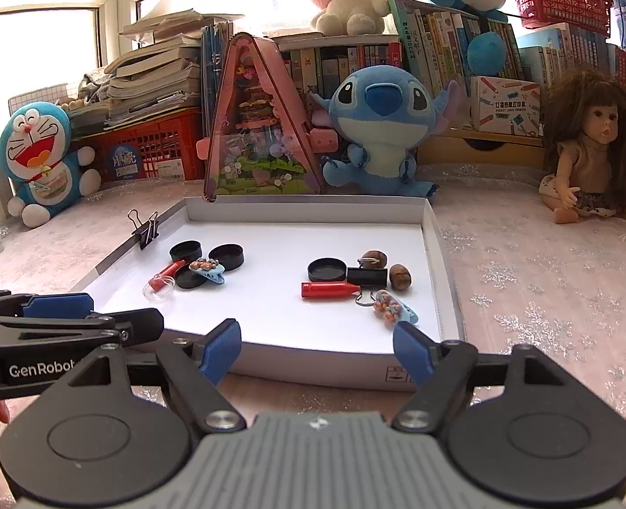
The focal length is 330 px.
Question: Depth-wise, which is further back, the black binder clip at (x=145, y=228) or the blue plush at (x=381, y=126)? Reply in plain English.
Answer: The blue plush is the more distant one.

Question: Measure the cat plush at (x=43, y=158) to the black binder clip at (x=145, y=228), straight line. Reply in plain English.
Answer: Straight line: 40.0 cm.

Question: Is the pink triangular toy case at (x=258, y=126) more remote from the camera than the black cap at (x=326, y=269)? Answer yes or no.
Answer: yes

